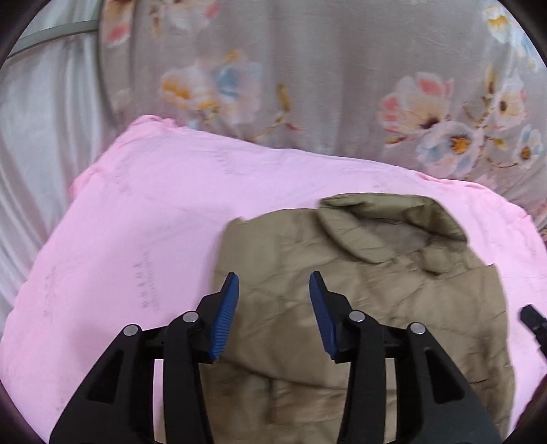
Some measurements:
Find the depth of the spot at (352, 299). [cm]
21.2 cm
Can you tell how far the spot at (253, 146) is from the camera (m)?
0.477 m
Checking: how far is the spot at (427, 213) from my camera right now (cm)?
26.8 cm
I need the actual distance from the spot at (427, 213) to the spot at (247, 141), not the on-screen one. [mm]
430 mm
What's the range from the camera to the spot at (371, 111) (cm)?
36.9 cm
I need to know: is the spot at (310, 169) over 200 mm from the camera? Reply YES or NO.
YES
